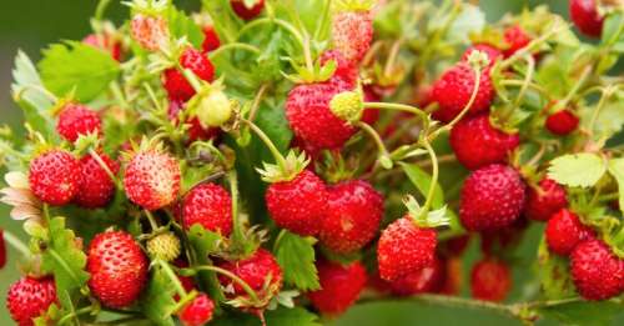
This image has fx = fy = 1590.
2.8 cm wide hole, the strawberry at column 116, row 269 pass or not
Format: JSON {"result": true}
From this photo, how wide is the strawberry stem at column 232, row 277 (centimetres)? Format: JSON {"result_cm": 0.1}
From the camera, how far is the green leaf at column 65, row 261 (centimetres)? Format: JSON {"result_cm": 33.4}
